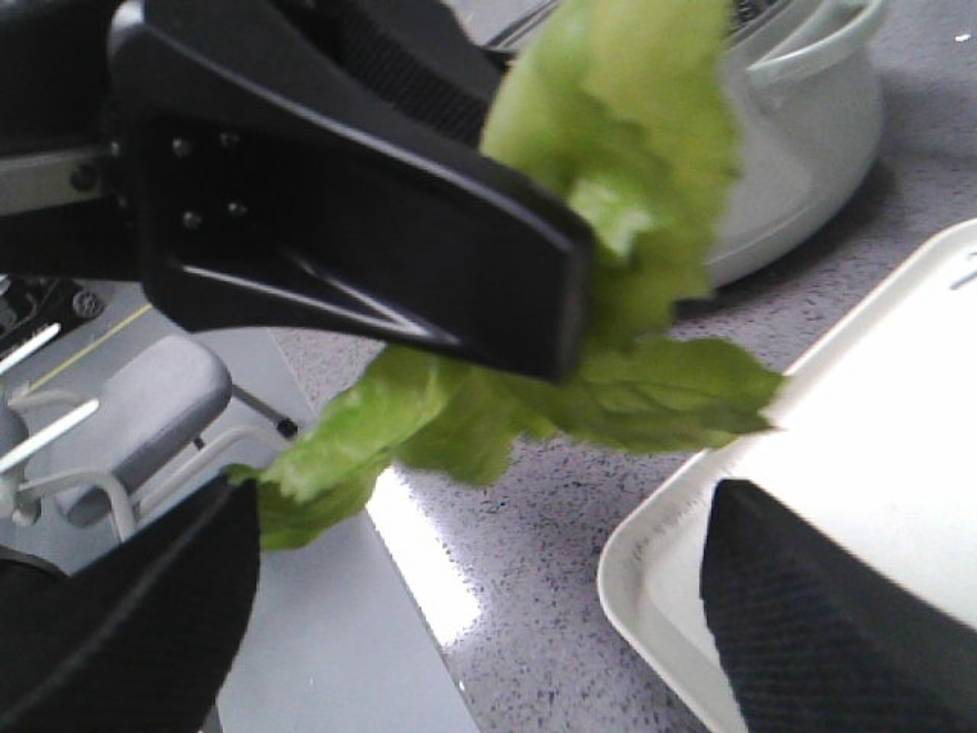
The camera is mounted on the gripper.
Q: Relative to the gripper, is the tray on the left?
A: nope
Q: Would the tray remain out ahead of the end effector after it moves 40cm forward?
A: nope
